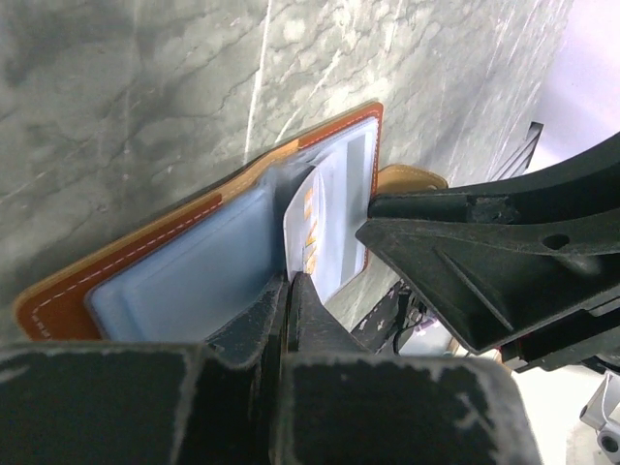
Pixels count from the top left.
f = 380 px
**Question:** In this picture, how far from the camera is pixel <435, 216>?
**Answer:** Around 19.0cm

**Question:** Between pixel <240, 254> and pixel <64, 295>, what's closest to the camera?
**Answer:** Pixel <64, 295>

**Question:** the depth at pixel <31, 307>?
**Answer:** Around 8.7cm

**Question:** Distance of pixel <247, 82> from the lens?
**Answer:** Around 11.6cm

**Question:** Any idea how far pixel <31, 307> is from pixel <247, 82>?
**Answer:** Around 8.3cm

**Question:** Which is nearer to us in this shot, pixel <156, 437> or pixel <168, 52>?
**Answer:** Pixel <156, 437>

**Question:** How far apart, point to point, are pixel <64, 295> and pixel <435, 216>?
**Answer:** Around 16.0cm

